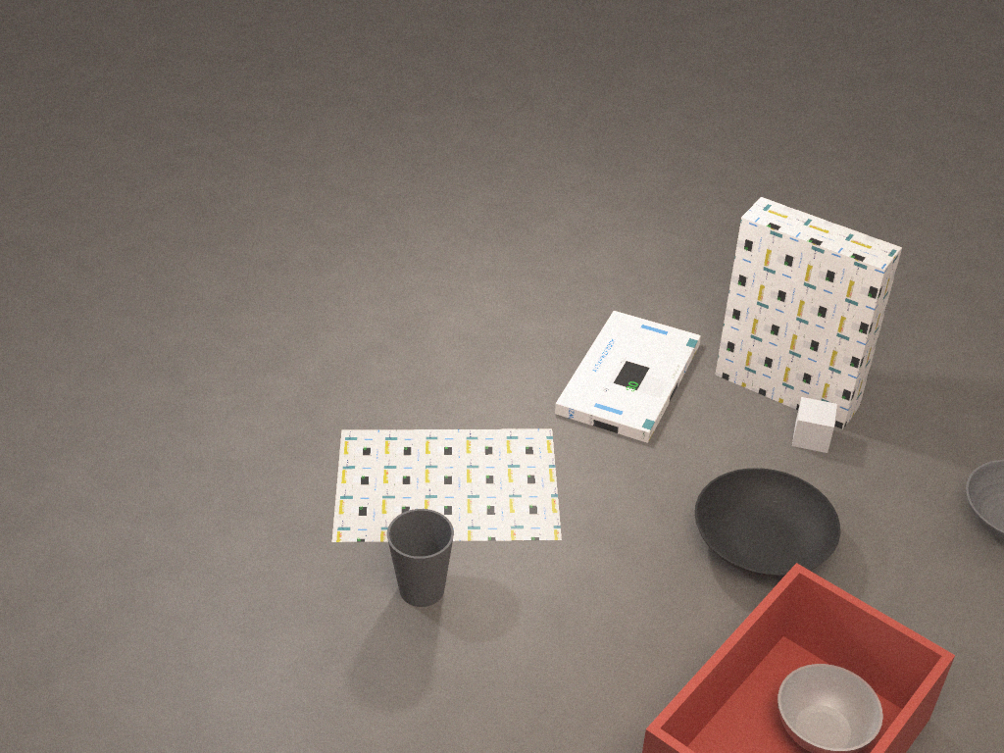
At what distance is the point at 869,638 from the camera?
1.517 meters

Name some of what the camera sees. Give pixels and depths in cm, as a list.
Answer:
- box (628, 376): 194.4 cm
- bowl (767, 522): 175.6 cm

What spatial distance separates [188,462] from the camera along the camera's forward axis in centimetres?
182.2

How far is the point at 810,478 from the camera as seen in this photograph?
1.823 metres

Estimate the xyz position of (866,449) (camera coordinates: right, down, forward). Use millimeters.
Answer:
(511, 103, 1869)

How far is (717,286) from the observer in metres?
2.148

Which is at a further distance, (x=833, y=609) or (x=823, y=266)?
(x=823, y=266)

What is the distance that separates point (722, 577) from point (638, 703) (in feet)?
0.744

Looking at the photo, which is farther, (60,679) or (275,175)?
(275,175)

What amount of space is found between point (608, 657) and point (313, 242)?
0.947 meters

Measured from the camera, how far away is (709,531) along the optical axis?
67.85 inches

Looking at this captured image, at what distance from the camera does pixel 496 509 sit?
1768mm

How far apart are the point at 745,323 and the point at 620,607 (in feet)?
1.578

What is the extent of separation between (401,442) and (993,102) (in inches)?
58.46

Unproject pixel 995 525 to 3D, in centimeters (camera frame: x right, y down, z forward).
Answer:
(65.2, 19.6, 176.0)

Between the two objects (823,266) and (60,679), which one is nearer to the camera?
(60,679)

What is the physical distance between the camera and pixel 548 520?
1755 mm

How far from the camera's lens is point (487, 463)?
1.832 meters
